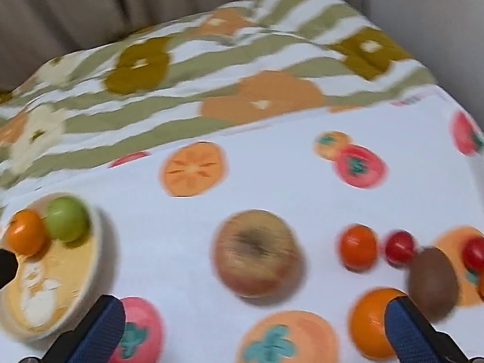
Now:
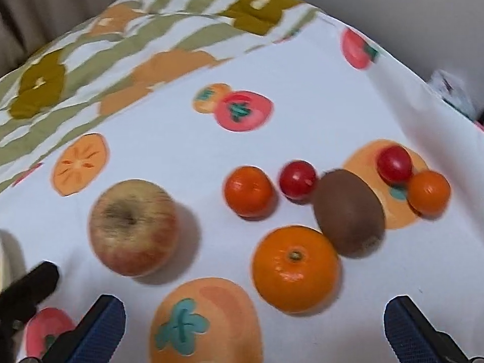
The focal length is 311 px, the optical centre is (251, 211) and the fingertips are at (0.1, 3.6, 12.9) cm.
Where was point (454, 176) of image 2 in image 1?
out of view
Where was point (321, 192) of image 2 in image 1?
[418, 265]
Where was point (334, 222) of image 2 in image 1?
[424, 293]
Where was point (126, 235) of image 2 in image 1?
[254, 262]
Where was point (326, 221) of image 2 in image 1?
[417, 290]
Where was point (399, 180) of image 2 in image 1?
[476, 267]
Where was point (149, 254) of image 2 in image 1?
[268, 282]
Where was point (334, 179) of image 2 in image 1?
[430, 256]
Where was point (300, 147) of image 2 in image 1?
[403, 216]
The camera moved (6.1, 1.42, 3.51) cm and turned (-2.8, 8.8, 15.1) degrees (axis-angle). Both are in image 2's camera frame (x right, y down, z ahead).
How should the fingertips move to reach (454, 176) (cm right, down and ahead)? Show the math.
Match in image 1: out of view, so can't triangulate
Estimated depth ≈ 21.7 cm
Right of the camera ≈ 16.9 cm
Down from the camera ≈ -2.9 cm
Offset = (right, down, depth) − fingertips = (16.9, -2.9, 21.7) − (0.1, 3.6, 12.9) = (16.8, -6.5, 8.8) cm
Is that point where the fingertips would close? no
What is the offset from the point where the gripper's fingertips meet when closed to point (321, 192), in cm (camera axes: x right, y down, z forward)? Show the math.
Match in image 1: (418, 265)
Lens distortion: too large to triangulate
Estimated depth ≈ 22.1 cm
Right of the camera = (x − centre x) × depth ÷ focal length = (321 − 251) × 22.1 ÷ 311 = 5.0 cm
Down from the camera = (y − centre y) × depth ÷ focal length = (192 − 211) × 22.1 ÷ 311 = -1.4 cm
Offset = (right, down, depth) − fingertips = (5.0, -1.4, 22.1) − (0.1, 3.6, 12.9) = (4.9, -5.0, 9.2) cm
Is that point where the fingertips would close? no
